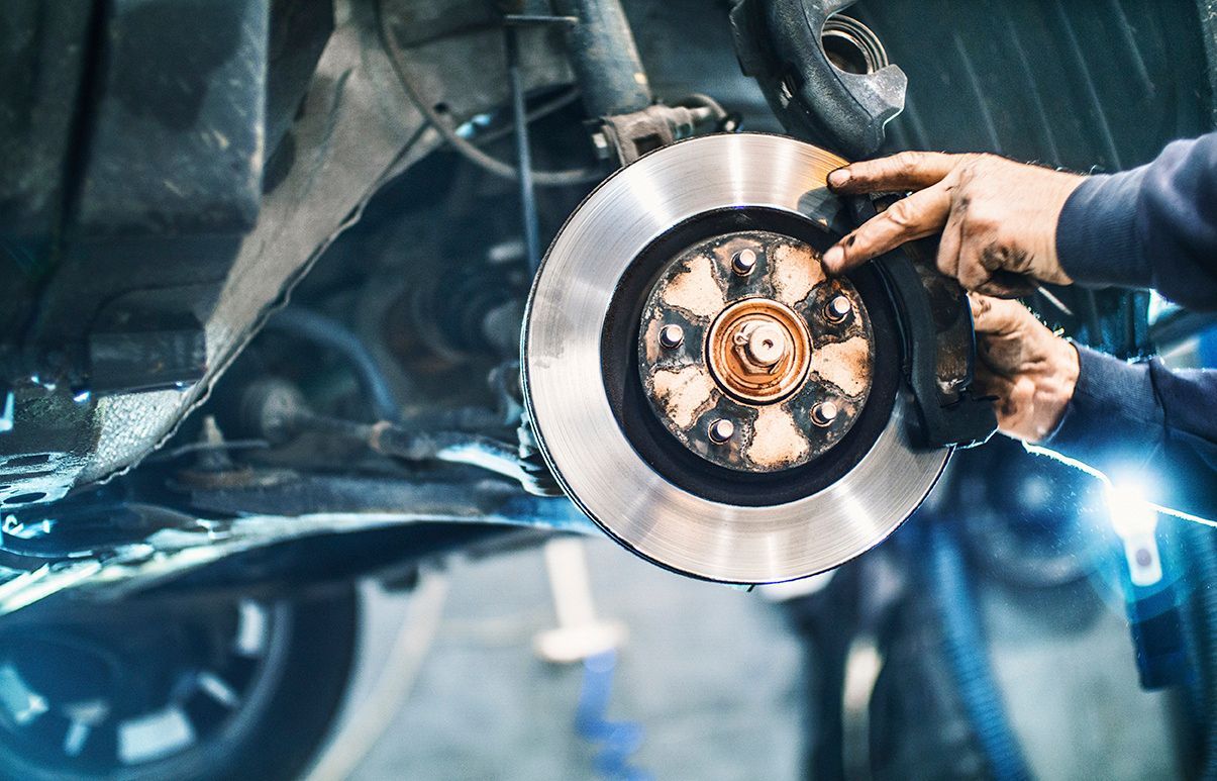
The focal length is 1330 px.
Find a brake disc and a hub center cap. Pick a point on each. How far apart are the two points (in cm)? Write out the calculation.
Brake disc: at (724, 368), depth ≈ 88.8 cm
Hub center cap: at (758, 350), depth ≈ 87.0 cm
Gap across the image ≈ 2.4 cm
Depth gap = 88.8 - 87.0 = 1.8 cm
Distance = √(gap across the image² + depth gap²) = √(2.4² + 1.8²) = 3.0 cm
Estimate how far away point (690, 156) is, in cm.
89.1
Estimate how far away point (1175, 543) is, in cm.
120.8
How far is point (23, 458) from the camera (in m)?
0.847
